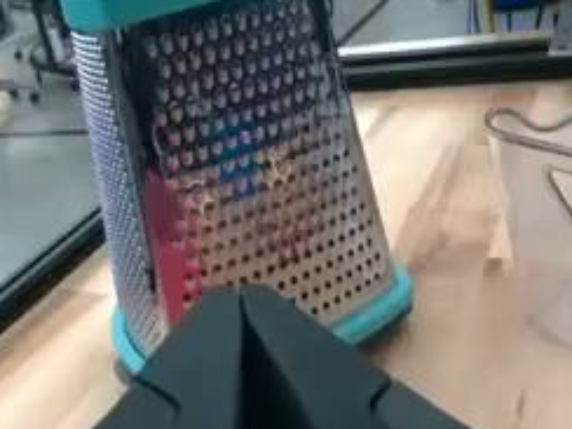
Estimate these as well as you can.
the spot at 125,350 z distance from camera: 14.9 inches
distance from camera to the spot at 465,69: 29.4 inches
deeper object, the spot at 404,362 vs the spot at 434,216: the spot at 434,216
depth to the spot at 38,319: 18.2 inches
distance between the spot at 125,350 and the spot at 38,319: 4.4 inches
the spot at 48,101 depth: 164.4 inches
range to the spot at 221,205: 13.1 inches
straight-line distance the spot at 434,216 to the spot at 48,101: 157.4 inches
